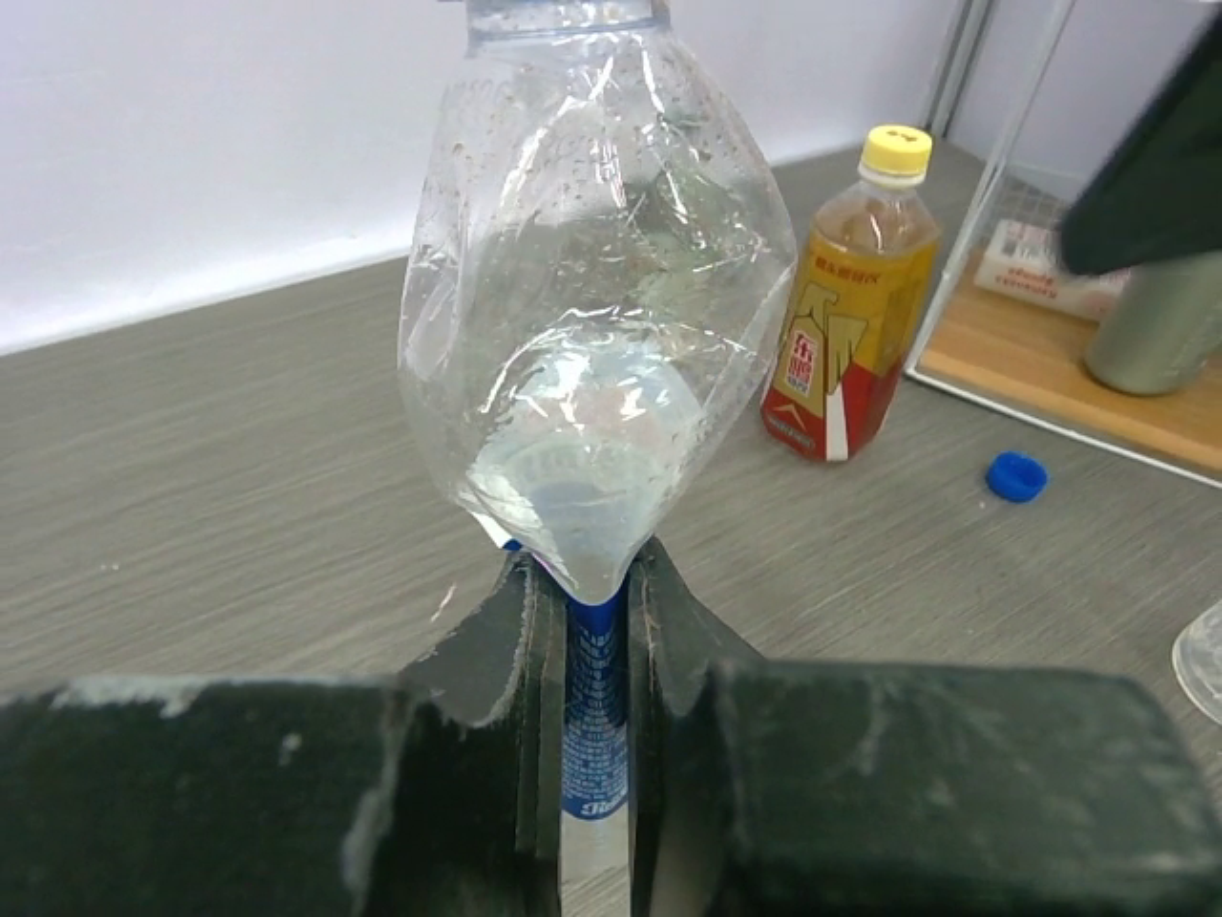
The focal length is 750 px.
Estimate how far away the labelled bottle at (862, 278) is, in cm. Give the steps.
True size ≈ 18.2 cm
Edges: (809, 458), (908, 126)
Apparent size = √((908 - 809)² + (458 - 126)²) = 346 px
Distance = focal length · true size / apparent size = 750 · 18.2 / 346 = 39.5 cm
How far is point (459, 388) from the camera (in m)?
0.10
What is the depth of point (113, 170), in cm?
50.1
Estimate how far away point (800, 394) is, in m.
0.42
